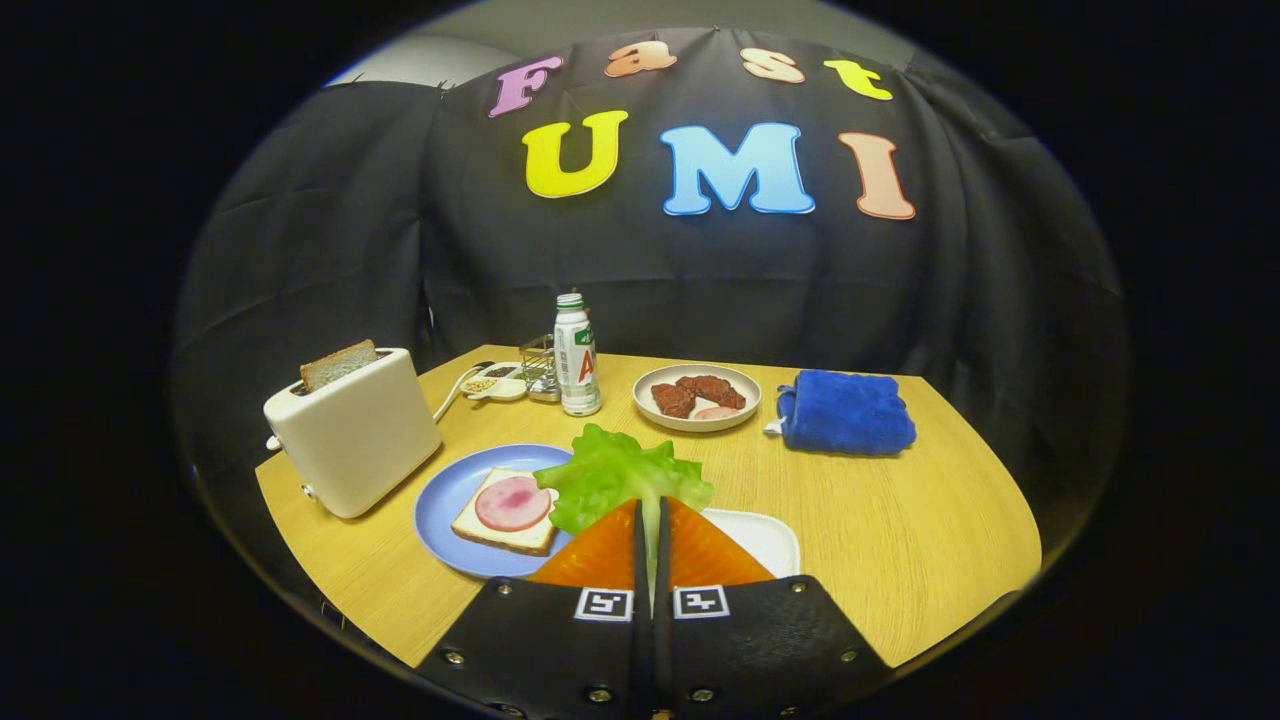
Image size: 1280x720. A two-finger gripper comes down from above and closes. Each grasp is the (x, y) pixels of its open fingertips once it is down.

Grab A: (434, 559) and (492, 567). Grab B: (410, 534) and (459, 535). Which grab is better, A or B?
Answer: B

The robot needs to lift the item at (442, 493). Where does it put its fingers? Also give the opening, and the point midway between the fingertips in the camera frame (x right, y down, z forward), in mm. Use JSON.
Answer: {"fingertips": [[410, 520], [455, 521]], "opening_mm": 65, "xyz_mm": [-220, 179, 230]}

